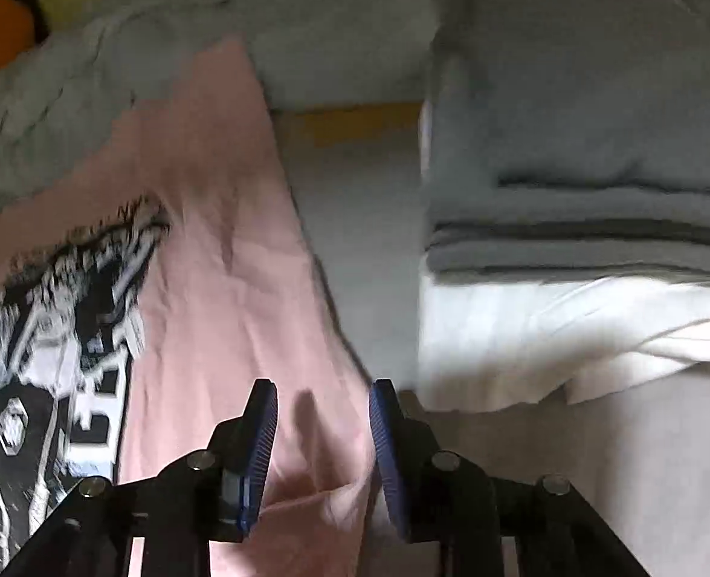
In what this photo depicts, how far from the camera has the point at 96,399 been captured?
0.536 feet

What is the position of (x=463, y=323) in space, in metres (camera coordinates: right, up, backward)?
(0.039, -0.012, -0.129)

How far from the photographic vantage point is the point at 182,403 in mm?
152

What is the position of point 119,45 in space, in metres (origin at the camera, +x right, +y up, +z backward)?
(-0.281, 0.306, -0.318)

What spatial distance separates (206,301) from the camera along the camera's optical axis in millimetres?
181

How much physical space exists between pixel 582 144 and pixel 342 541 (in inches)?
5.88

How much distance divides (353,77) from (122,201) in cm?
22.9

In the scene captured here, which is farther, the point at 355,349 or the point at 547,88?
the point at 355,349

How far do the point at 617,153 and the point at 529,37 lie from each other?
0.165 ft

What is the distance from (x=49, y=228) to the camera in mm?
298

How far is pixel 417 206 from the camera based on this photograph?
209mm

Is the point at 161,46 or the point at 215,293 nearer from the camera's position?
the point at 215,293

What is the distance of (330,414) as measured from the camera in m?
0.14

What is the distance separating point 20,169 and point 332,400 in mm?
590

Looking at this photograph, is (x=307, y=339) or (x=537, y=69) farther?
(x=307, y=339)

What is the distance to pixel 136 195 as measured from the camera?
27.9cm

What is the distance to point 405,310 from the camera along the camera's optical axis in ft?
0.56

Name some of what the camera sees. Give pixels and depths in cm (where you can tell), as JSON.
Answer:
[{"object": "pink cloth", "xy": [216, 225], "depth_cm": 21.6}, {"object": "white bed sheet", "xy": [626, 492]}]
